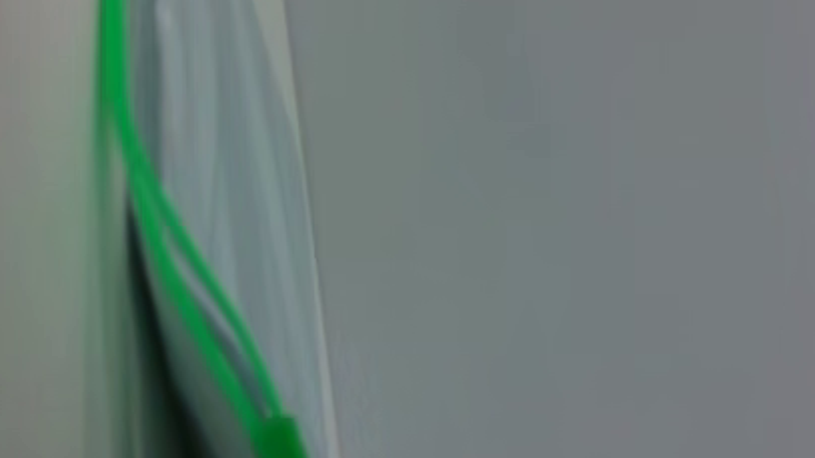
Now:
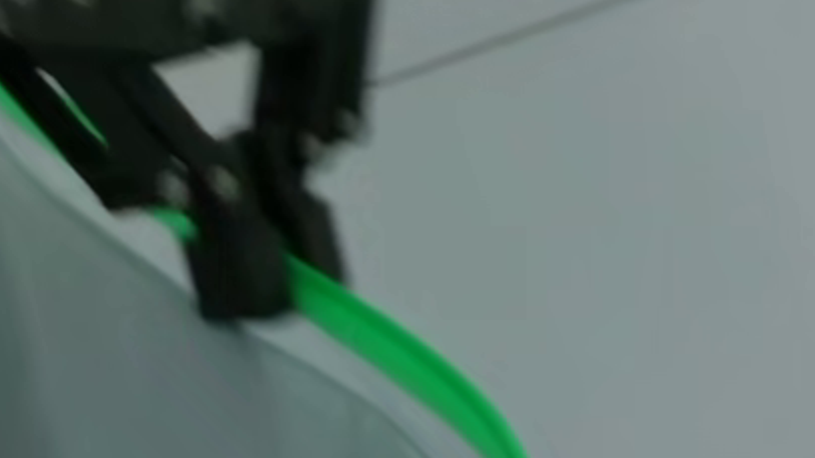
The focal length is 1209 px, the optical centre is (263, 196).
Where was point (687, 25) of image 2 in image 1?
out of view
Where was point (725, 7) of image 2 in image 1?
out of view
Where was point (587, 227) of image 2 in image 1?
out of view
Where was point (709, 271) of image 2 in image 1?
out of view
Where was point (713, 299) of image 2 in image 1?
out of view
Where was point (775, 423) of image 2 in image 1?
out of view
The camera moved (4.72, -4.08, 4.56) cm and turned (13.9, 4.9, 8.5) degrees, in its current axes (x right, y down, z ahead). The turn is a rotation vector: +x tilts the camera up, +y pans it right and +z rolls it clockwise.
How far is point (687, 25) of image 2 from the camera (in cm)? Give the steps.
Same point in image 1: out of view, so can't triangulate
Depth ≈ 56.8 cm
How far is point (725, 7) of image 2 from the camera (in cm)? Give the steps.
Same point in image 1: out of view, so can't triangulate
Depth ≈ 56.9 cm
